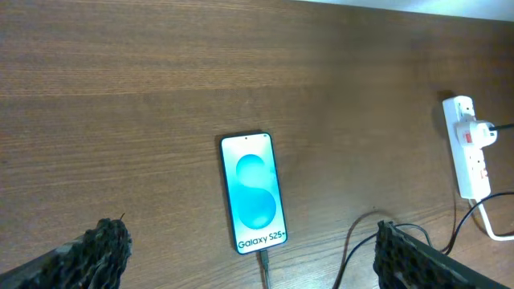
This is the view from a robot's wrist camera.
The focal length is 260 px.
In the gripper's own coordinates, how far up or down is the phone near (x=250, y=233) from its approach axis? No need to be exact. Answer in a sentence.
You'd move 7 inches down.
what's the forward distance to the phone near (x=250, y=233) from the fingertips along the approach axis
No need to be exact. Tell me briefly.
The phone near (x=250, y=233): 8 inches.
